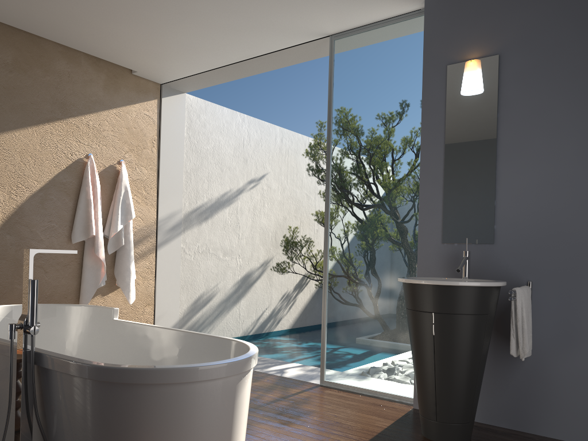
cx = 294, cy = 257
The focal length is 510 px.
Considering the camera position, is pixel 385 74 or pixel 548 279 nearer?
pixel 548 279

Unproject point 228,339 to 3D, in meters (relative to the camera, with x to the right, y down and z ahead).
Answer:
(-0.35, 0.43, 2.70)

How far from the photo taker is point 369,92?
163 inches

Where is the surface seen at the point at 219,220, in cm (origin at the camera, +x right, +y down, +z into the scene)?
(-95, -47, 652)

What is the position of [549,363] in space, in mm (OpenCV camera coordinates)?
(1606, 668, 3188)

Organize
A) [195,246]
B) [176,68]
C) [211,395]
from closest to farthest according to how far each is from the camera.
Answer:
[211,395] < [176,68] < [195,246]

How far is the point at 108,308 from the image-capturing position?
339 centimetres

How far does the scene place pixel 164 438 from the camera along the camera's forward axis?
2.01 m

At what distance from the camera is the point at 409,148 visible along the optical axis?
3912mm

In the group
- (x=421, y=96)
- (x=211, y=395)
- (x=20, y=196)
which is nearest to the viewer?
(x=211, y=395)

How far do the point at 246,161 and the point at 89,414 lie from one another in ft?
17.1

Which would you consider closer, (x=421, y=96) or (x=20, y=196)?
(x=421, y=96)

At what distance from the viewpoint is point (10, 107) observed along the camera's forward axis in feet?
14.6

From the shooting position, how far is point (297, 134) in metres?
7.79

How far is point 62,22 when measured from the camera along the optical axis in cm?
425

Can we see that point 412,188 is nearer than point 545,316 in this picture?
No

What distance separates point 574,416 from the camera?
10.2ft

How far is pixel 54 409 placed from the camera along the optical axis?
7.19ft

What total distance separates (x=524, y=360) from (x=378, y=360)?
113 cm

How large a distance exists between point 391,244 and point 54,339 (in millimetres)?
2558

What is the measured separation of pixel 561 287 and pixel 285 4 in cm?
281

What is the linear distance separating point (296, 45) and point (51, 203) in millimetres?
2705

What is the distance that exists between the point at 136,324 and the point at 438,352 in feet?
6.08
